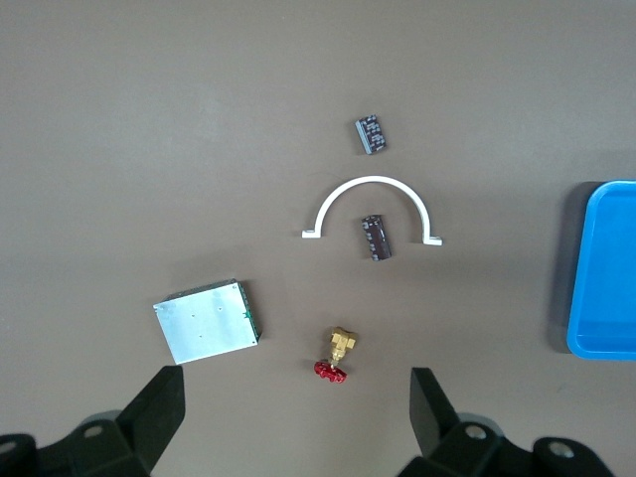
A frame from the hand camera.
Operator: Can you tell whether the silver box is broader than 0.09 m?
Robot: yes
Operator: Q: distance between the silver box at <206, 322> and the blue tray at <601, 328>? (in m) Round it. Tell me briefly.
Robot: roughly 0.60 m
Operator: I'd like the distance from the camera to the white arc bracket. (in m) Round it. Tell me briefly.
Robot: I'd say 0.54 m.
